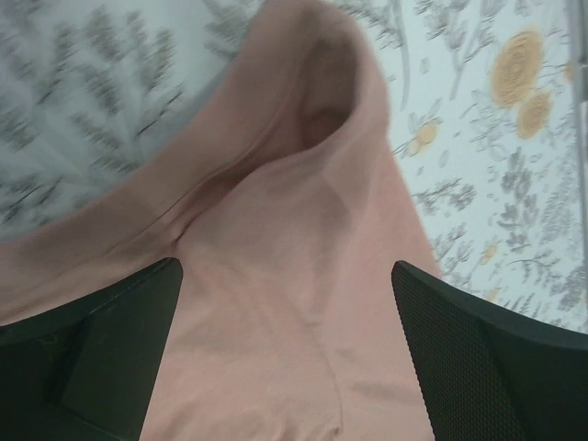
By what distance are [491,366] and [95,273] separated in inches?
5.58

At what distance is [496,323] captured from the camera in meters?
0.082

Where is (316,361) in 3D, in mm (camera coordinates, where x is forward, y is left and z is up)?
(233, -19, -89)

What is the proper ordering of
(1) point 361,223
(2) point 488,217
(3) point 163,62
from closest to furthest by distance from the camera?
1. (3) point 163,62
2. (1) point 361,223
3. (2) point 488,217

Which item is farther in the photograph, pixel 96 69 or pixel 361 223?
pixel 361 223

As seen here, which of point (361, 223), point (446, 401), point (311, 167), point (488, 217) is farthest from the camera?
point (488, 217)

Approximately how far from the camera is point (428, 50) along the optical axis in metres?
0.168

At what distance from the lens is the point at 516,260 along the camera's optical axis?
0.988 ft

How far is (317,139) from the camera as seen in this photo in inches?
6.23

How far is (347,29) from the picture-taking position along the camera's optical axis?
0.452 feet

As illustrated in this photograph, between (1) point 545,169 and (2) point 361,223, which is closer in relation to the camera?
(2) point 361,223

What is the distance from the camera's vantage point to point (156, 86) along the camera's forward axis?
0.420ft

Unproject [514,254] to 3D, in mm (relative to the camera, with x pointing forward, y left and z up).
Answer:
(294, -188, -25)

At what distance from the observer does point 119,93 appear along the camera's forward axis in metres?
0.124

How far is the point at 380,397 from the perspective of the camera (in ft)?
1.000

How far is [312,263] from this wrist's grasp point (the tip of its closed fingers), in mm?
35

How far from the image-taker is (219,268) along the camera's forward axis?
0.167 meters

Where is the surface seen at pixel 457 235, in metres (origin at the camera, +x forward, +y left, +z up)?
(0.248, -0.118, -0.008)

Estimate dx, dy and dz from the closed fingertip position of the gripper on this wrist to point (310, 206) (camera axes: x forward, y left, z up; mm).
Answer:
(17, -12, 26)

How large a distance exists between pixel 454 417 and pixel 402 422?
0.978ft

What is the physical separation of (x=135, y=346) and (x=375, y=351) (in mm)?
197

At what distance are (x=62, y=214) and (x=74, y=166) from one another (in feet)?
0.065

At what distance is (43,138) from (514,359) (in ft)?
0.484

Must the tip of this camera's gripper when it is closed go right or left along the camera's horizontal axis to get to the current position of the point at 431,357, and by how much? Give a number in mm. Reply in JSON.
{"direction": "right", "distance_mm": 46}

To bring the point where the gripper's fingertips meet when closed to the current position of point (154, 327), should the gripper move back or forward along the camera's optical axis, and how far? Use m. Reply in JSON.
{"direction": "back", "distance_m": 0.025}

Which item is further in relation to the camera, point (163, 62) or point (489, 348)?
point (163, 62)

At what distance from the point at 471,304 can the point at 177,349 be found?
0.474 feet
